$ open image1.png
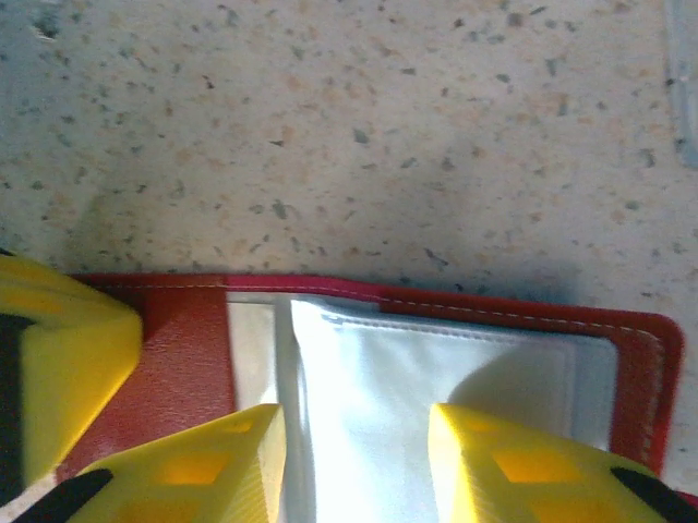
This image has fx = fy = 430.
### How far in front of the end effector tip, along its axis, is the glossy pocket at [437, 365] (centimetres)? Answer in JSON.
{"value_cm": 1.7}

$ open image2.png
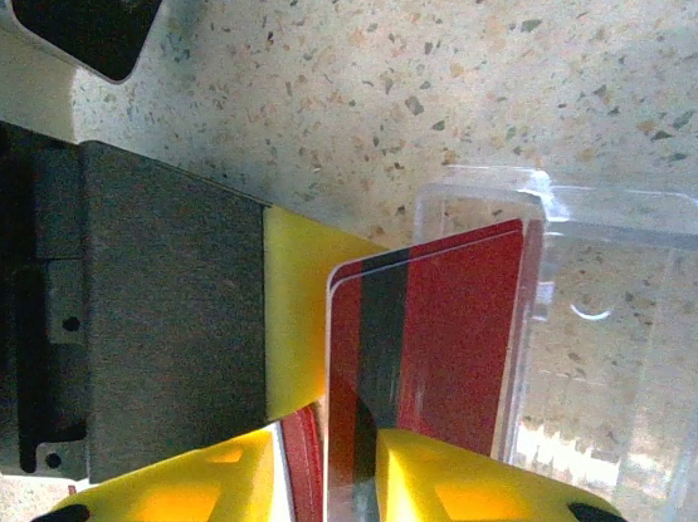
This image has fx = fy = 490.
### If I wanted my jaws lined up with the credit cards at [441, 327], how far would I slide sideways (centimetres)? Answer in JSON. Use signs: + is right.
{"right_cm": 2.2}

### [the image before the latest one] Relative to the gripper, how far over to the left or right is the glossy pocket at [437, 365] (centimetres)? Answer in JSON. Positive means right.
{"right_cm": 2.0}

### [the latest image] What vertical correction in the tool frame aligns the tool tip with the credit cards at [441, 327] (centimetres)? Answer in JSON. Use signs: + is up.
{"up_cm": 2.2}

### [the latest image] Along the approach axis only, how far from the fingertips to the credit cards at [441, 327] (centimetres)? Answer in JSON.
{"value_cm": 0.9}

